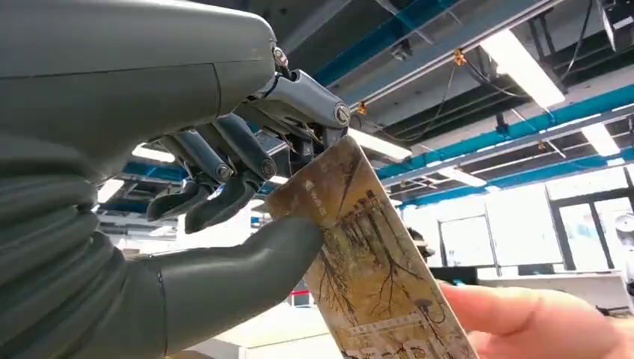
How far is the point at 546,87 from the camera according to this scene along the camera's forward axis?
2.61 metres

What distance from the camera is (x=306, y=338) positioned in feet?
1.27

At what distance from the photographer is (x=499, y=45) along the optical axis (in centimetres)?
219.0

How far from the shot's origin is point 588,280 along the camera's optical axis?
197.1 centimetres

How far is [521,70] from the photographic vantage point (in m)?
2.42

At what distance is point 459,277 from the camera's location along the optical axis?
2475 mm

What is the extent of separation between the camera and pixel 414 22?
2133 mm

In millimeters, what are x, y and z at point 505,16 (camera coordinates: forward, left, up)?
(2015, -1163, 1052)

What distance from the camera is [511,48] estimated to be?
2220mm

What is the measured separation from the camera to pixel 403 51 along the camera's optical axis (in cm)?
249.5
